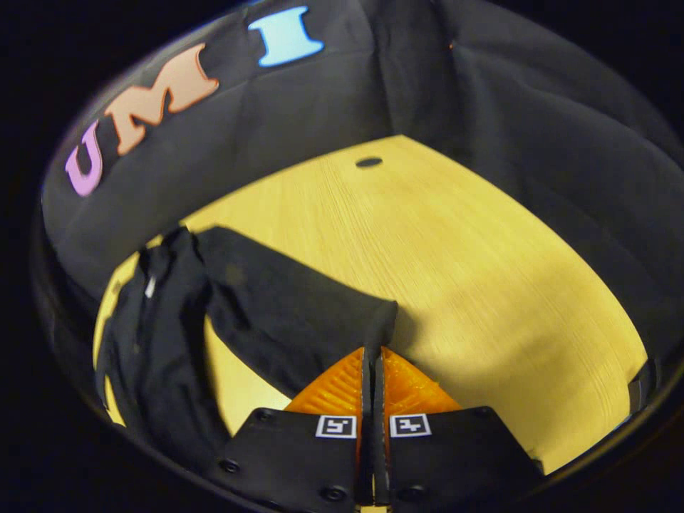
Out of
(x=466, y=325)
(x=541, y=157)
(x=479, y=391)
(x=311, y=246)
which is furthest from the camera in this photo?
(x=541, y=157)

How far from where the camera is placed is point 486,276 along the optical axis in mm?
179

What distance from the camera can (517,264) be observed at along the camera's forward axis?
17.7 centimetres

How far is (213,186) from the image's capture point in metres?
0.441

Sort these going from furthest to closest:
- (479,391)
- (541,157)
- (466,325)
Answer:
(541,157), (466,325), (479,391)

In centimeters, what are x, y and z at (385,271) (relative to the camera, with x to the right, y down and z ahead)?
(3.9, 1.5, 21.2)

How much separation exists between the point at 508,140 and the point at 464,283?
21.01 inches

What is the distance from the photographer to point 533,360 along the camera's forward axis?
0.372 ft

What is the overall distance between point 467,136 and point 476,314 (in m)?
0.542

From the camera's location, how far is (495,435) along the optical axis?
0.126ft

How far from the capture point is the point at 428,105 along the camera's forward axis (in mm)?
393

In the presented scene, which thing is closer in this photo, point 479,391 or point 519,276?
point 479,391

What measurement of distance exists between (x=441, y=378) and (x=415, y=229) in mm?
170

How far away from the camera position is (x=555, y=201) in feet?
1.100

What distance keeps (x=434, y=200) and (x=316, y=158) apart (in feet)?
0.985

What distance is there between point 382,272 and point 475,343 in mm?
108

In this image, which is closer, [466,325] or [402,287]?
[466,325]

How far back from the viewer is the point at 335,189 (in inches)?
13.58

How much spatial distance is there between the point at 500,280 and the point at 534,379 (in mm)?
103

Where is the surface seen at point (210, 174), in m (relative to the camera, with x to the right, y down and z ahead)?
(-0.284, -0.205, 0.418)

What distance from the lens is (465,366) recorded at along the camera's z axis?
13.1 cm

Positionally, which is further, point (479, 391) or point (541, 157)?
point (541, 157)

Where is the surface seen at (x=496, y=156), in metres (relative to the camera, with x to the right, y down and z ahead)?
(0.379, -0.306, 0.457)
